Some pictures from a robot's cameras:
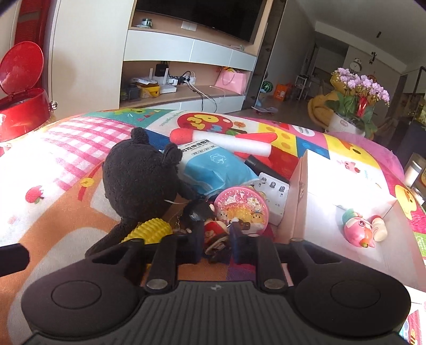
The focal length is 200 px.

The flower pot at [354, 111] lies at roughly 945 millimetres from the camera.
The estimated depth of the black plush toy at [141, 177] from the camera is 154 millimetres.
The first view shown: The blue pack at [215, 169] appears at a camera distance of 210 millimetres.
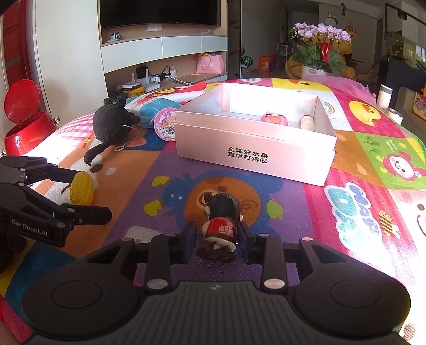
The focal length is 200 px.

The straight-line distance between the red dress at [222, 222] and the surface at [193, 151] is 151 millimetres.
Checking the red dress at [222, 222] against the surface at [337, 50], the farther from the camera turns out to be the surface at [337, 50].
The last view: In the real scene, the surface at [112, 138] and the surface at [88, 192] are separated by 125 millimetres, point to point.
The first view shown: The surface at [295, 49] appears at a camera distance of 3544 millimetres.
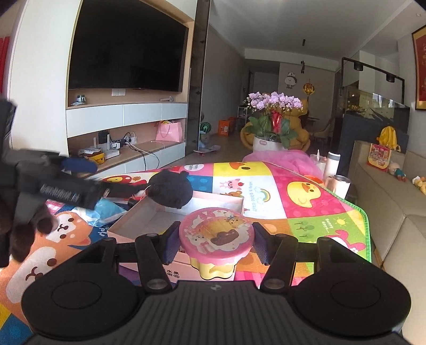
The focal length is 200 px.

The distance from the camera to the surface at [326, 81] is 4395 millimetres.
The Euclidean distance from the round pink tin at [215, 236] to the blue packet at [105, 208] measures 336 millimetres.
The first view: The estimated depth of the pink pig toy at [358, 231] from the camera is 199 millimetres.
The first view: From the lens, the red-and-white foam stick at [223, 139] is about 312 millimetres away.
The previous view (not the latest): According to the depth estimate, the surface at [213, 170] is 252 millimetres from the camera.
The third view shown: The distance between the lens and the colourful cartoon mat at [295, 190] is 577 millimetres.
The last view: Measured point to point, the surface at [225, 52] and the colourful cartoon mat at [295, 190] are 4356 millimetres apart.
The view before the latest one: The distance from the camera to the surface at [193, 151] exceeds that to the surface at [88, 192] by 65 millimetres.
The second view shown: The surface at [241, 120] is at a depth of 212 millimetres.
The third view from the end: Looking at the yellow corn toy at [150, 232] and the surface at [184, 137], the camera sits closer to the yellow corn toy at [150, 232].
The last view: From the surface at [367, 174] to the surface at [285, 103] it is 977 millimetres.
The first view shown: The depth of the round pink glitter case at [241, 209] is 178 millimetres.
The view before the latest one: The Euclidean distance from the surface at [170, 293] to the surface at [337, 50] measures 1456 millimetres.
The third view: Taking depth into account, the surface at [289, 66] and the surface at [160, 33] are 4478 millimetres apart.
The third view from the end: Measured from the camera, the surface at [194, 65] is 1760 millimetres away.
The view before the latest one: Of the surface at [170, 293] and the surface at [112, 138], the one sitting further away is the surface at [112, 138].
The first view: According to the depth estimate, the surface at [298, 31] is 3147 millimetres from the camera.
